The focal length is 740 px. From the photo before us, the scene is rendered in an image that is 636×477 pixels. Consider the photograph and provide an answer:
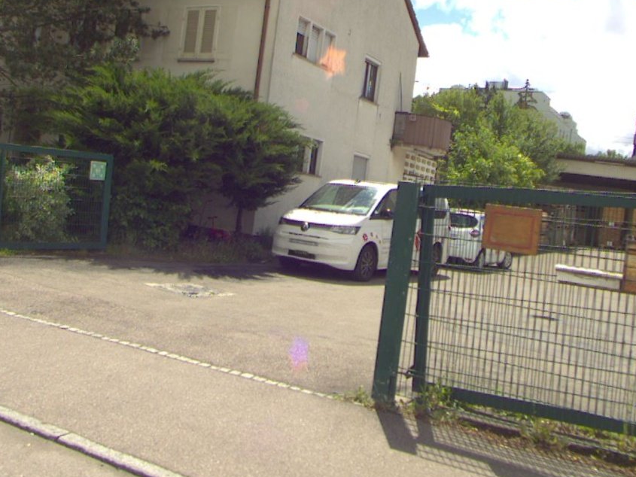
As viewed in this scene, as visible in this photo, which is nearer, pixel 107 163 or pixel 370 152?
pixel 107 163

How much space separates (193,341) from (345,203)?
364 inches

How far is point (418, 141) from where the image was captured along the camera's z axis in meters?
23.6

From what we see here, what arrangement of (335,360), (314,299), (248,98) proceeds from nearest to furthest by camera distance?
(335,360) → (314,299) → (248,98)

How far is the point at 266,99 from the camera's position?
690 inches

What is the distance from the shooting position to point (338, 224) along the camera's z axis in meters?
13.7

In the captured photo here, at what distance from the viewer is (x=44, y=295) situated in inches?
349

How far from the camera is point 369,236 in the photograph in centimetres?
1404

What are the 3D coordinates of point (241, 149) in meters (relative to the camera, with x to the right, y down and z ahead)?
(-1.45, -1.63, 13.91)

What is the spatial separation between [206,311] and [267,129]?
6123 millimetres

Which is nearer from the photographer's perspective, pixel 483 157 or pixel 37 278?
pixel 37 278

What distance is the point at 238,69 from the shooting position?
58.9 ft

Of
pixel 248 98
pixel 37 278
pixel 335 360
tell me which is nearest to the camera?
pixel 335 360

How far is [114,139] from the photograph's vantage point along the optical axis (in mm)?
13145

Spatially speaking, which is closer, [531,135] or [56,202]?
[56,202]

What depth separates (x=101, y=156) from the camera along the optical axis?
1264 cm

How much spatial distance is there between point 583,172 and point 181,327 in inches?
1516

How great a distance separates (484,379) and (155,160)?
842cm

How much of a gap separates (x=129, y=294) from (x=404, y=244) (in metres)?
4.98

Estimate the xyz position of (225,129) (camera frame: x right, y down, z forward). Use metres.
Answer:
(-1.75, -1.97, 13.86)

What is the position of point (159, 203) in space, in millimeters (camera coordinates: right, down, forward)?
(-3005, -643, 13958)

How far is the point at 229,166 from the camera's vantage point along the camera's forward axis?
14.1 metres

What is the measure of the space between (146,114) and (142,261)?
2.55 metres
